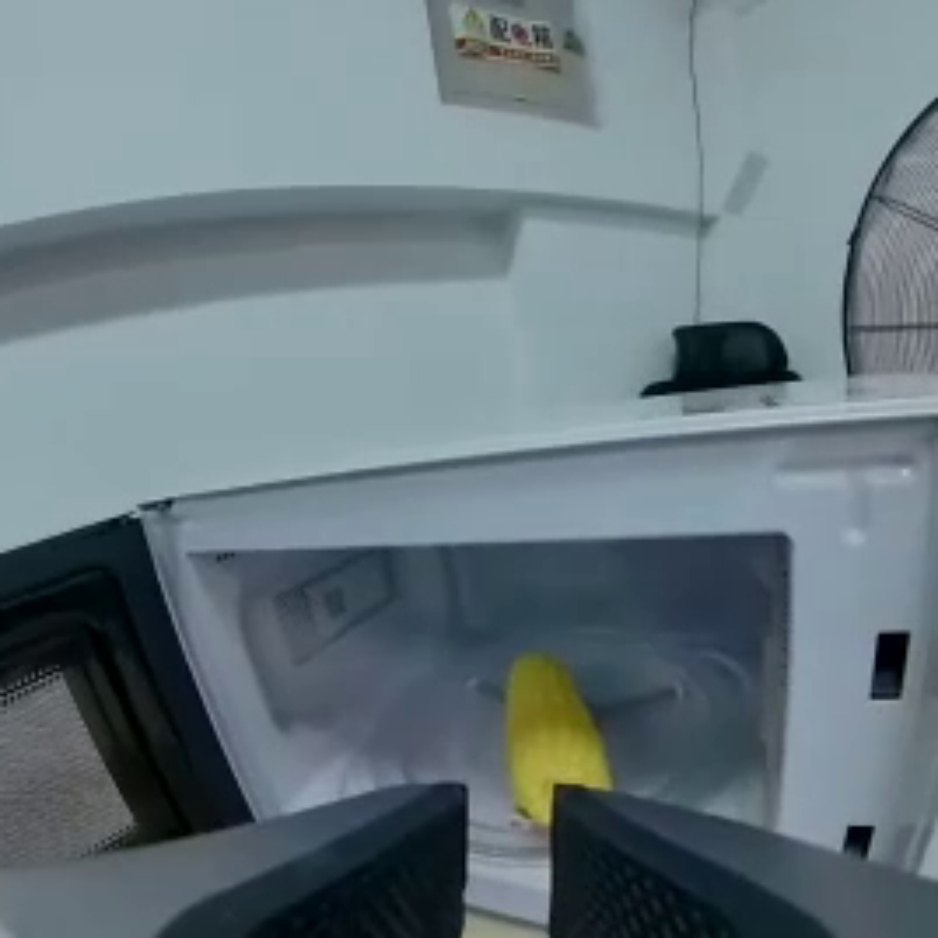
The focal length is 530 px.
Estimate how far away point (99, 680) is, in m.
0.228
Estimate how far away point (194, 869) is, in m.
0.063
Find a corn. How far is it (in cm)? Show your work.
Position in the image: (551, 733)
Edge pixels: (505, 740), (603, 740)
Apparent size = 603 - 505 = 98 px
Real size ≈ 5.1 cm
Depth = focal length × real size / apparent size = 530 × 5.1 / 98 = 27.6 cm
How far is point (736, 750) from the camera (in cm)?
29.3
